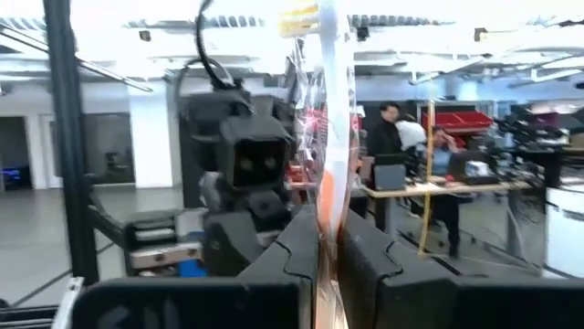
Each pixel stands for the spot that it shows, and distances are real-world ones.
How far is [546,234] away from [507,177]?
0.488 metres

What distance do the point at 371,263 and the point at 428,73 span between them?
5.425m

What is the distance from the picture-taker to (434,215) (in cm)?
278.3

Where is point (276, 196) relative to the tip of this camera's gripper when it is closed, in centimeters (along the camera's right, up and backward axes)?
(-2.3, -0.5, -11.6)

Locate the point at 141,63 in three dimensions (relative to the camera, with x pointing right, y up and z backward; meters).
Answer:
(-2.415, 1.625, -4.666)

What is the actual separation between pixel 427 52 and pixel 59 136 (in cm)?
523.4

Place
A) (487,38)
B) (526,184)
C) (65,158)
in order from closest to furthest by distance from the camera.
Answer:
(65,158)
(526,184)
(487,38)

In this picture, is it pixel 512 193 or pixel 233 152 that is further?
pixel 512 193

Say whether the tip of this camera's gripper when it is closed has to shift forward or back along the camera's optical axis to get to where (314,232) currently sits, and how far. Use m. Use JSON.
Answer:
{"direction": "back", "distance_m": 0.028}

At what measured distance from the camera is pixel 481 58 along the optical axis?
4.604 m

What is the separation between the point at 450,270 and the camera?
250.0 cm

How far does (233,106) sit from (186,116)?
1.70 inches

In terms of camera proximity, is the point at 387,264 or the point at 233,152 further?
the point at 233,152

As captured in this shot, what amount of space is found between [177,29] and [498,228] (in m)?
4.727

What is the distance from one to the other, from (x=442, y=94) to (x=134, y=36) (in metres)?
4.772

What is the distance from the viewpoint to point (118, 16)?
3.712 metres

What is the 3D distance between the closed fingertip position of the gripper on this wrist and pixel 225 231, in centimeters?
9.1

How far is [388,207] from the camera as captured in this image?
2463mm

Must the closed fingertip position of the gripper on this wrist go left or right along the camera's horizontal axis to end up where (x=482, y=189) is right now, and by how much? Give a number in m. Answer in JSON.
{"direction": "right", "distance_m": 1.442}

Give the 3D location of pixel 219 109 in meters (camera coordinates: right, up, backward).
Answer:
(-0.063, 0.048, -0.250)

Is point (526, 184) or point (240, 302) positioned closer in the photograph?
point (240, 302)

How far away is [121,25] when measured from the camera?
152.04 inches

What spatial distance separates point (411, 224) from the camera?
11.238ft

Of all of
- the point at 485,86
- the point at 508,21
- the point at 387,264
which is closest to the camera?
the point at 387,264

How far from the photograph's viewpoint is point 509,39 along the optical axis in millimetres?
4412

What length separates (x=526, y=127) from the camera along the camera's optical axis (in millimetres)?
2025

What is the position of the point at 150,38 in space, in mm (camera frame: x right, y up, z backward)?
(-2052, 1814, -4190)
